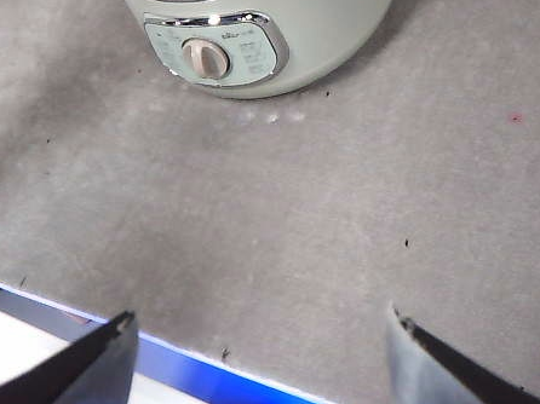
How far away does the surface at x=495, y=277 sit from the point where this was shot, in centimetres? 37.8 centimetres.
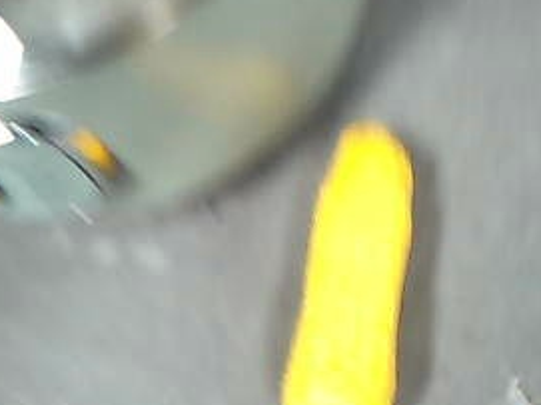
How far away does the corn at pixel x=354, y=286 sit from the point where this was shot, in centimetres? 35.7 centimetres.
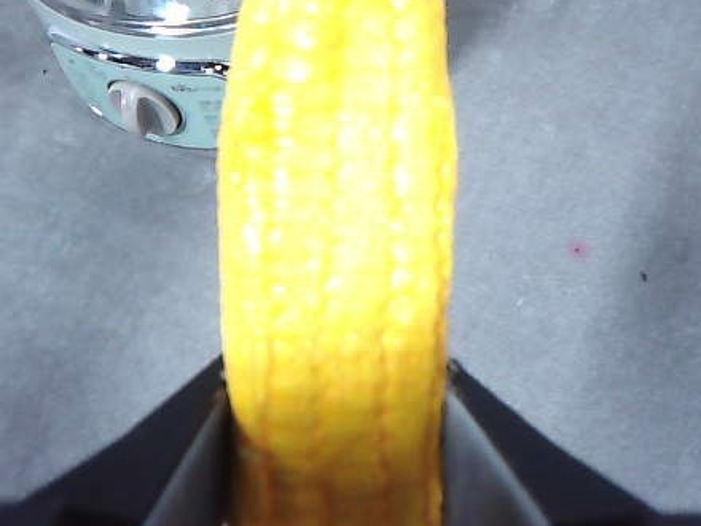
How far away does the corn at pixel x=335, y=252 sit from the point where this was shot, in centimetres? 9.8 centimetres.
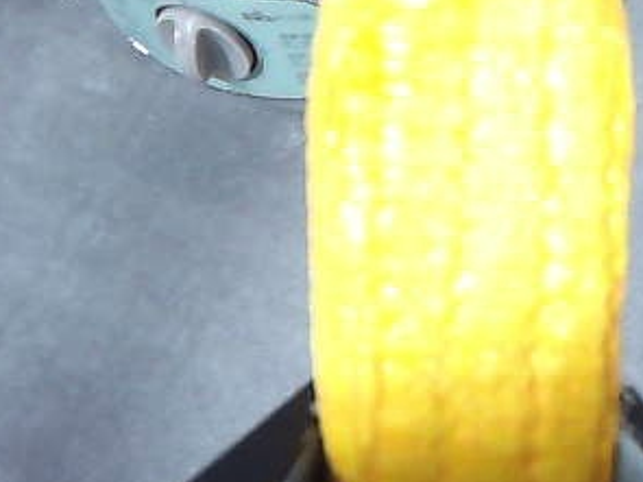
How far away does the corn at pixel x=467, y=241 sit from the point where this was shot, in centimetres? 9.6 centimetres.
